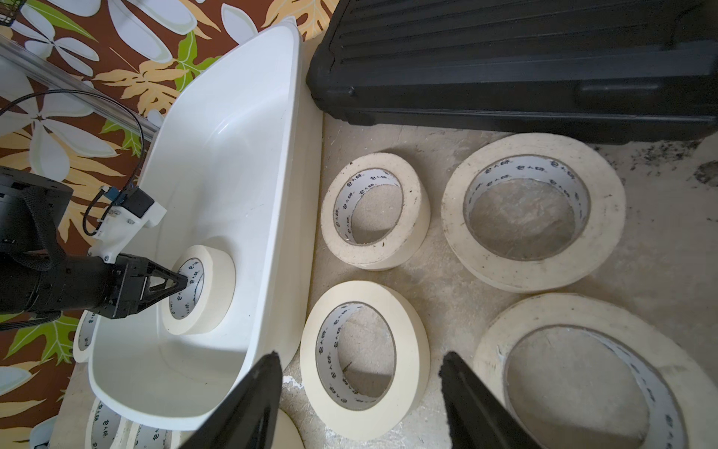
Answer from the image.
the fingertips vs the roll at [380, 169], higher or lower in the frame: Lower.
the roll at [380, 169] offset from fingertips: Right by 2.2 cm, up by 1.7 cm, forward by 20.0 cm.
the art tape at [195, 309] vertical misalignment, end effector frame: Down by 15.8 cm.
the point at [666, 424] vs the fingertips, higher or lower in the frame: Lower.
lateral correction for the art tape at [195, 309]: Left.
